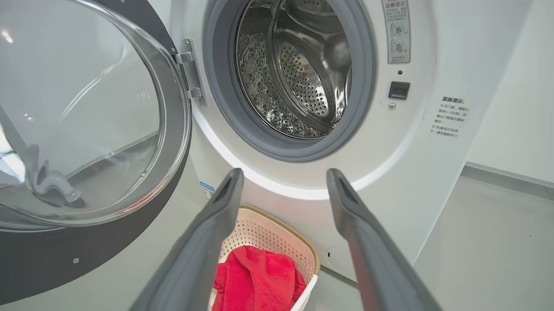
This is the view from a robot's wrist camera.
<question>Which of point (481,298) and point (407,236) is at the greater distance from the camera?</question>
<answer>Point (481,298)</answer>
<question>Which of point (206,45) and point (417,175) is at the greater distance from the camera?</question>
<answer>Point (206,45)</answer>
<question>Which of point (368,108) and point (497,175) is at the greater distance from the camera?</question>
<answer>Point (497,175)</answer>
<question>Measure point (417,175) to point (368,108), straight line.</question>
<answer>4.6 in</answer>
